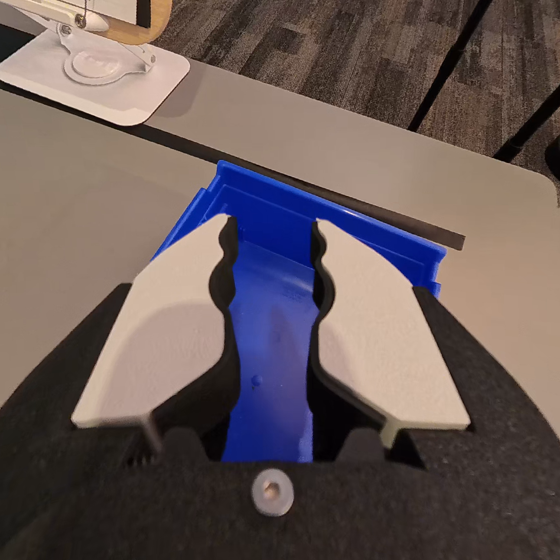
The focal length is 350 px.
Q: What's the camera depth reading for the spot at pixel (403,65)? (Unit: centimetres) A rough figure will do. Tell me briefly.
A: 173 centimeters.
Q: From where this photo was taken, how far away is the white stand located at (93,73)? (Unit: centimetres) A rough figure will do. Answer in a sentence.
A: That's 46 centimeters.
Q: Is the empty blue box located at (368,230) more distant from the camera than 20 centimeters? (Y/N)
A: Y.
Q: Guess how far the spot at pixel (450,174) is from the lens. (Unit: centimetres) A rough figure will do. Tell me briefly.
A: 47 centimeters, roughly.
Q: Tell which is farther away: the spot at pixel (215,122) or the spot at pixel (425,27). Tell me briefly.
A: The spot at pixel (425,27), by depth.
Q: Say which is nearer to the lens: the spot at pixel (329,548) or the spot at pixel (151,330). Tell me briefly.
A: The spot at pixel (329,548), by the look of it.
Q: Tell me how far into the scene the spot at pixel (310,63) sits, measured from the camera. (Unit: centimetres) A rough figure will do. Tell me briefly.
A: Somewhere near 165 centimeters.
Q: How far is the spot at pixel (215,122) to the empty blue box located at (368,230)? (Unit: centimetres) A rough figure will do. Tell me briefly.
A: Roughly 28 centimeters in a straight line.
